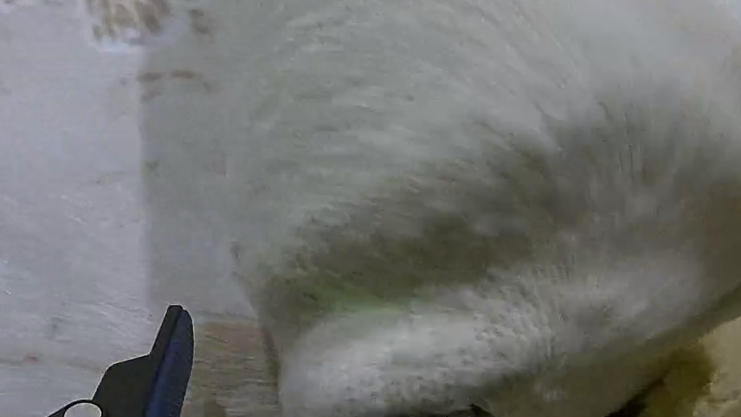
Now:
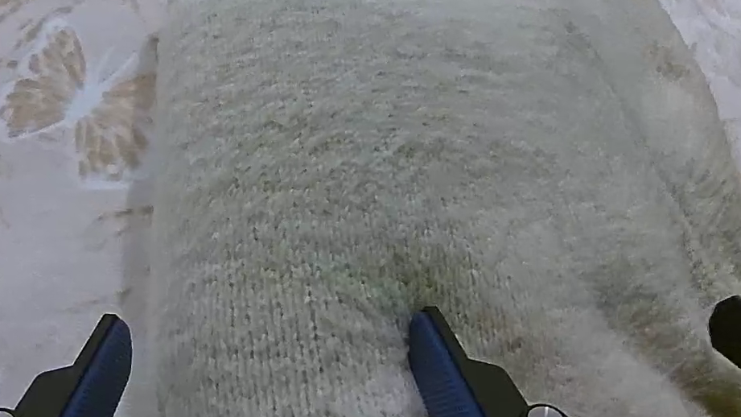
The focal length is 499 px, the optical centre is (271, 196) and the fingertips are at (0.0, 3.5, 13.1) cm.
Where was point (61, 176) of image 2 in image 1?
[71, 40]
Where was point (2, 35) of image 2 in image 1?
out of view
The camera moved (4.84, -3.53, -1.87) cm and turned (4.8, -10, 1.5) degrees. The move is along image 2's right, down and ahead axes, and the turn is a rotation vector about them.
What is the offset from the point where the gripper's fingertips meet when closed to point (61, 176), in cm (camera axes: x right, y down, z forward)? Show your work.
Match in image 1: (71, 40)
Lens distortion: significant, but it mostly cancels in the depth
Without the rotation = (71, 40) rotated by (-4.8, 10, -1.5) degrees = (166, 95)
Disparity in x = 166 - 61 = 105 px
Pixels from centre = 166 - 271 = -105 px
Depth = (focal length · move right - pixels from centre · move ahead) / disparity = (499 · 4.84 - (-105) · (-1.87)) / 105 = (2415.16 - 196.35) / 105 = 2218.81 / 105 = 21.1 cm
Right of the camera ≈ -9.5 cm
Down from the camera ≈ -0.9 cm
Offset = (right, down, depth) - fingertips = (-9.5, -0.9, 21.1) - (0.0, 3.5, 13.1) = (-9.5, -4.4, 8.0) cm
Between the fingers? no
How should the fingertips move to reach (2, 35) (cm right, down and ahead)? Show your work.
Match in image 1: out of view, so can't triangulate
Depth by eye ≈ 26.1 cm
Right of the camera ≈ -16.5 cm
Down from the camera ≈ -9.8 cm
Offset = (right, down, depth) - fingertips = (-16.5, -9.8, 26.1) - (0.0, 3.5, 13.1) = (-16.5, -13.3, 13.0) cm
Between the fingers? no
